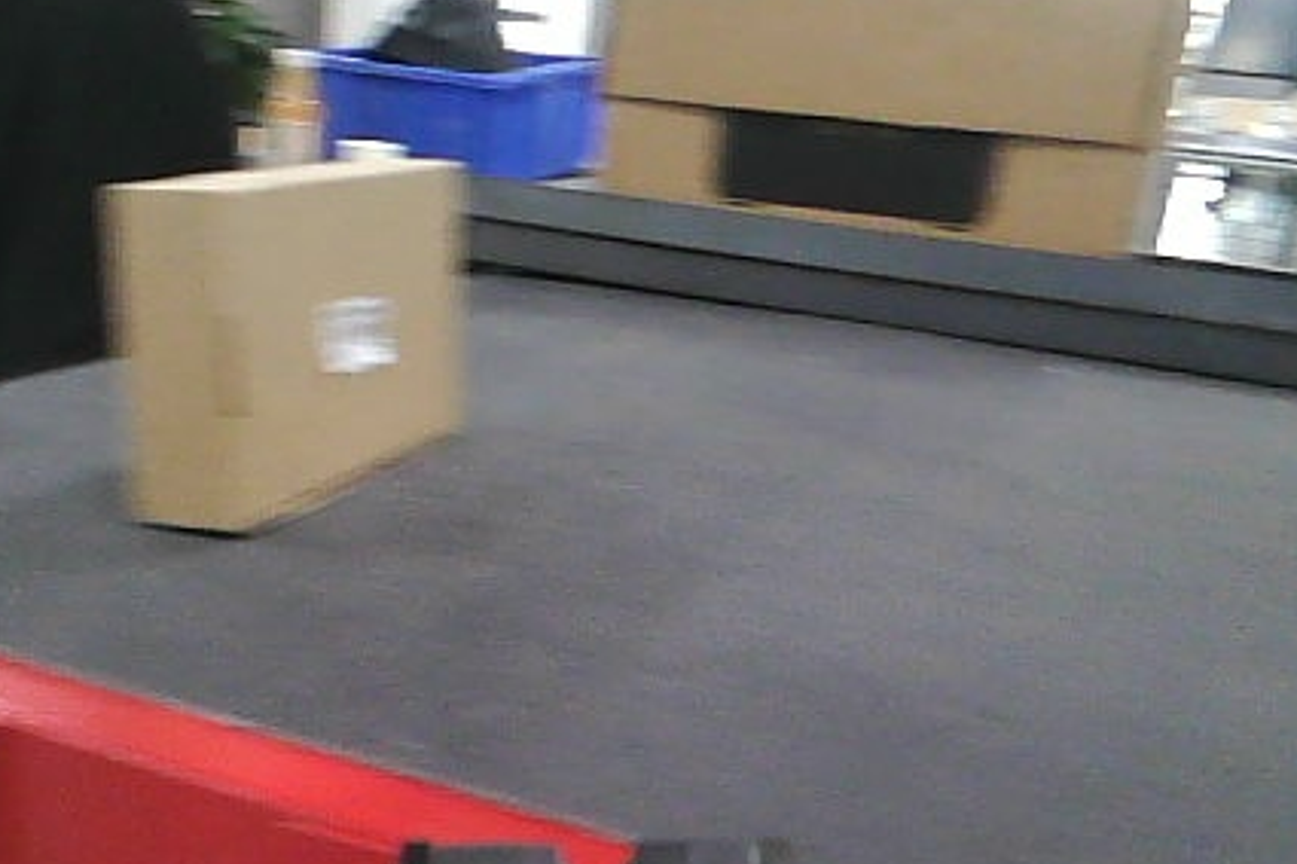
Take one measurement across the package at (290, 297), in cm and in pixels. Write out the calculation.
Real span ≈ 15.3 cm
Opposite edges: (280, 170), (309, 508)
Span in the image = √((309 - 280)² + (508 - 170)²) = 339 px
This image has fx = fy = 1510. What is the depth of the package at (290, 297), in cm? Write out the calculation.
Distance from the camera = focal length × real span / span in the image = 1510 × 15.3 / 339 = 68.2 cm
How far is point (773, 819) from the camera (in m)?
0.456
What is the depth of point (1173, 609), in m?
0.671
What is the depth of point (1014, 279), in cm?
137.1
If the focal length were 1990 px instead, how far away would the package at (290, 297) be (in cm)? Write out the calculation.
Distance from the camera = focal length × real span / span in the image = 1990 × 15.3 / 339 = 89.8 cm
